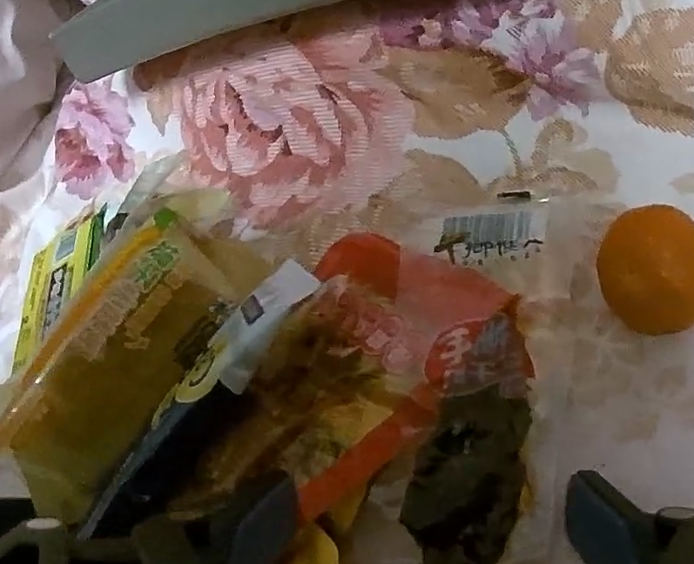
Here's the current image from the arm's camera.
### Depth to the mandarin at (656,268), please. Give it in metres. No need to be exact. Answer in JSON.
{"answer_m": 0.16}

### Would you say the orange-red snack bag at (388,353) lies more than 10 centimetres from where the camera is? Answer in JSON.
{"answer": true}

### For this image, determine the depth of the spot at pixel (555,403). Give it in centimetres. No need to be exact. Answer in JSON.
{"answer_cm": 17}

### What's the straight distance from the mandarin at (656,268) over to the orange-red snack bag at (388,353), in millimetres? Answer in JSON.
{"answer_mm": 77}

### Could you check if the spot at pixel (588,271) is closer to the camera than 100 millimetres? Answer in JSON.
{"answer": false}

